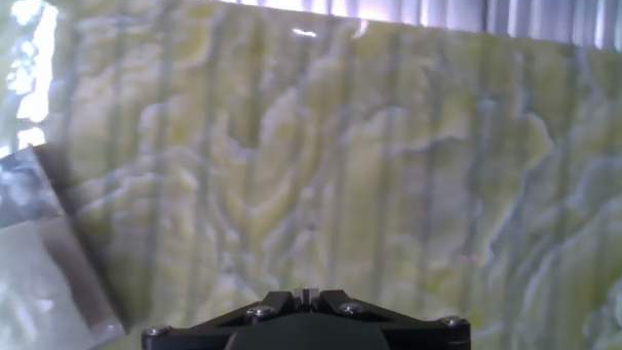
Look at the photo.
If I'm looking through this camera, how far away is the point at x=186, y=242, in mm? 408 mm
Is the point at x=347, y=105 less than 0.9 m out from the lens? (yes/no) yes
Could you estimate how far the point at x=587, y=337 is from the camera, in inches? 16.5 in
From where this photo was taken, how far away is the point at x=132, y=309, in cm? 40.9 cm
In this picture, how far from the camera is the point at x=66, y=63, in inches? 15.8 in
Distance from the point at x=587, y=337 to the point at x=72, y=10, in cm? 53.8 cm
